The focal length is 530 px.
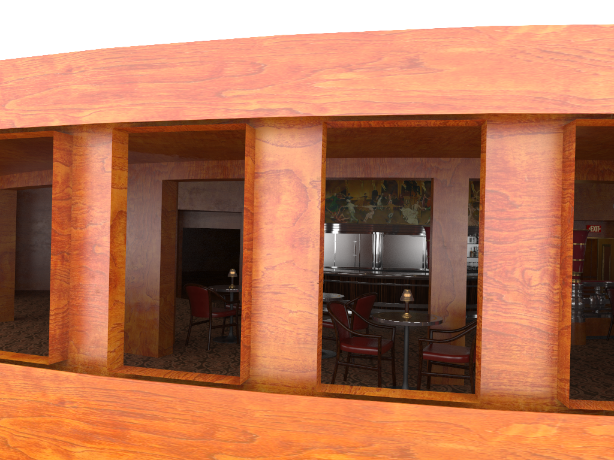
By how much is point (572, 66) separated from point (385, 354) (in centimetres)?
458

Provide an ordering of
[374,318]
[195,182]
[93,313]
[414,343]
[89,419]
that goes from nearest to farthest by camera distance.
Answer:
[89,419]
[93,313]
[374,318]
[414,343]
[195,182]

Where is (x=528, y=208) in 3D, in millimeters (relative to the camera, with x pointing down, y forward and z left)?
(-155, 2814, -1173)

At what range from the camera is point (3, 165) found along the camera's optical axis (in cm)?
676

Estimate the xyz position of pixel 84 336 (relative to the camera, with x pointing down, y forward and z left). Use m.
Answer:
(0.63, 3.37, 1.41)

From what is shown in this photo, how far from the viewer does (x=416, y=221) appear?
14792 millimetres

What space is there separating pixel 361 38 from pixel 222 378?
2013mm

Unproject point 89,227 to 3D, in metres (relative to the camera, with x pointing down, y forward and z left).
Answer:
(-0.06, 3.37, 1.38)

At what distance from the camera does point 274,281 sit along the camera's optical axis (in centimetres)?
304

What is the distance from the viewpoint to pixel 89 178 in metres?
3.37

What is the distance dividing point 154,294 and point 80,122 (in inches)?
131

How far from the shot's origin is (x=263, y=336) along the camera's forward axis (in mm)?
3056

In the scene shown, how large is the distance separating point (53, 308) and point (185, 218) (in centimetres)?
1170

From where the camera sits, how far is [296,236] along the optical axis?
3015 mm

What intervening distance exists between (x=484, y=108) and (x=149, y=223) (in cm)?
450

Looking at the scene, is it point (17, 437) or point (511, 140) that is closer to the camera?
point (511, 140)

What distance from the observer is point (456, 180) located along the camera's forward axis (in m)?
5.26

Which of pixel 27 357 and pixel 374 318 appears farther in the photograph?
pixel 374 318

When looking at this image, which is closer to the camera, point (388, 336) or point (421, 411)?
point (421, 411)

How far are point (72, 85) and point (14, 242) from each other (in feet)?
20.4

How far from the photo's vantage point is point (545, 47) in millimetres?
2599

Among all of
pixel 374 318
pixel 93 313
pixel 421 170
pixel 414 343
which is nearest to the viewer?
pixel 93 313

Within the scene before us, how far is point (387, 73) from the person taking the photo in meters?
2.71
